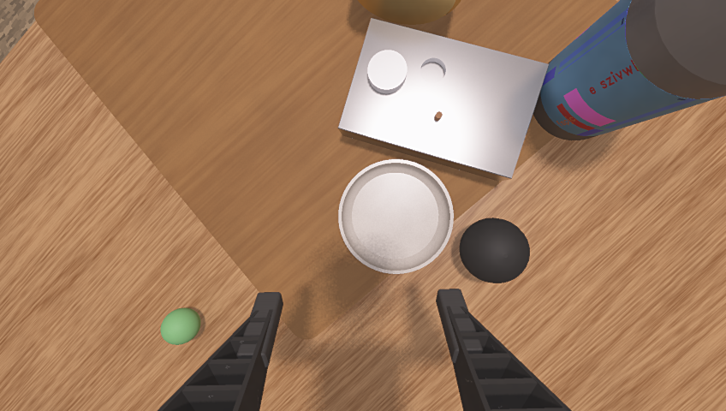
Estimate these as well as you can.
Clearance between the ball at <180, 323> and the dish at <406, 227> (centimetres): 13
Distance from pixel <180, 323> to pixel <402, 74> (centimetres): 23
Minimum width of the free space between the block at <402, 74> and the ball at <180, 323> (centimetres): 17
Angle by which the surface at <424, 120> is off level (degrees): 0
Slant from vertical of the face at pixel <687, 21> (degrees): 32
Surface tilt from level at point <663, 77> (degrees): 90
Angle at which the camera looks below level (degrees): 85
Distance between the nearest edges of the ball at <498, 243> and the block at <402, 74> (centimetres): 3
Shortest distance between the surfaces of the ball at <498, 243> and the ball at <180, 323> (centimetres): 20
